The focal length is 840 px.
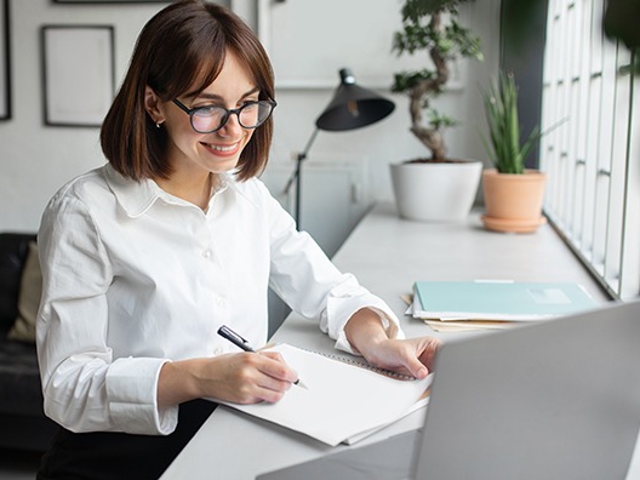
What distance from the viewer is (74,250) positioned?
1.29m

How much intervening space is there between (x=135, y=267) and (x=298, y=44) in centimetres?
228

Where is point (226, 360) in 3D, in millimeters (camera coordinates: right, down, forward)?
(-130, 167, 1162)

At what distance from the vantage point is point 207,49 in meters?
1.33

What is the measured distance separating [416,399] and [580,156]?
1751mm

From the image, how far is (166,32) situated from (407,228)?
1581 millimetres

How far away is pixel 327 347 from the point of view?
4.79 feet

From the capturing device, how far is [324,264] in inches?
65.7

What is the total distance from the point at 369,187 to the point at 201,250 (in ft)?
6.99

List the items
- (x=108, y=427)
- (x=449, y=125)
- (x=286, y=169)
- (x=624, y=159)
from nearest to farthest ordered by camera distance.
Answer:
(x=108, y=427) → (x=624, y=159) → (x=449, y=125) → (x=286, y=169)

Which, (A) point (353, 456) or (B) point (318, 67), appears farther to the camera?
(B) point (318, 67)

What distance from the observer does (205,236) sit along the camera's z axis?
145cm

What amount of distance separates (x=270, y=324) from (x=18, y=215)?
1353 mm

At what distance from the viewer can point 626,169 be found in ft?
6.39

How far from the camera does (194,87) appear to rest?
134 centimetres

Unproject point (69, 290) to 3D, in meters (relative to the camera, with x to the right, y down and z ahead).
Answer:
(-0.38, 0.08, 1.26)

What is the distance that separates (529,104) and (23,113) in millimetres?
2195

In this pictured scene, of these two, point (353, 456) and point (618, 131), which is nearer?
point (353, 456)

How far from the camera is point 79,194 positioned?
1.33m

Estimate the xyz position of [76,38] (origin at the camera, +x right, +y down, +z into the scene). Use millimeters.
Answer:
(-1048, -870, 3603)

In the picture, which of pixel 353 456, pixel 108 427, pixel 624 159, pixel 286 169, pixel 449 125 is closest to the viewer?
pixel 353 456

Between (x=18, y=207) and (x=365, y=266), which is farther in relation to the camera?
(x=18, y=207)

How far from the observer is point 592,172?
2457 millimetres
